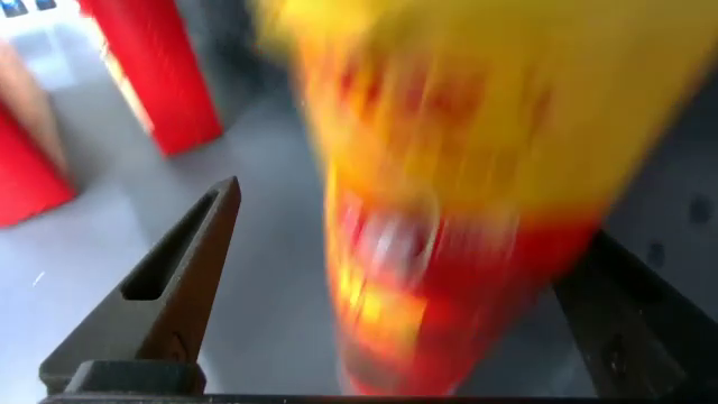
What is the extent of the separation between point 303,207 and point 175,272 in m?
0.21

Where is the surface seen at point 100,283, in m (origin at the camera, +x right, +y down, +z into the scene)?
(-0.185, 0.059, 0.259)

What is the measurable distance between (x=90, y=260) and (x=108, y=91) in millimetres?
238

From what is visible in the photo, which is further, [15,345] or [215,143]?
[215,143]

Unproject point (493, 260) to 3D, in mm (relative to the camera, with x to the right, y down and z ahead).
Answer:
(28, 12, 74)

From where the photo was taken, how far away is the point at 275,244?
278 mm

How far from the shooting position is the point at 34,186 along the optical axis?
27.4cm

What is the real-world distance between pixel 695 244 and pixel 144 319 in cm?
17.4

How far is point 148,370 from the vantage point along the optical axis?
0.199 ft

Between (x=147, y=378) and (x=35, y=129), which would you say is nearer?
(x=147, y=378)

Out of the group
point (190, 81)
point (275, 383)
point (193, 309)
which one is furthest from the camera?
point (190, 81)

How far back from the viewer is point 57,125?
374 mm

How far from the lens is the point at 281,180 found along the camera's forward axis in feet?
1.04

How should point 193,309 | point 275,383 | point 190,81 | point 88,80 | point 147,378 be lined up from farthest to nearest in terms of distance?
point 88,80 > point 190,81 > point 275,383 > point 193,309 > point 147,378

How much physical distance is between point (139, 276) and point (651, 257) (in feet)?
0.58

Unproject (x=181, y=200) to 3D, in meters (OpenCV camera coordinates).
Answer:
(-0.147, -0.001, 0.303)

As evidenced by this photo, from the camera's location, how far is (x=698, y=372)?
0.198ft

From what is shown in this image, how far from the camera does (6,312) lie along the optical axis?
0.827 feet

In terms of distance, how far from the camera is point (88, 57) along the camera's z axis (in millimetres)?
466

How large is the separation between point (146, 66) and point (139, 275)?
253 millimetres

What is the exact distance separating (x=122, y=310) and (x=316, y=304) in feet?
0.59

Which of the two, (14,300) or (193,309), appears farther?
(14,300)

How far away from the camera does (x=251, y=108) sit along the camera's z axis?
37.3 cm
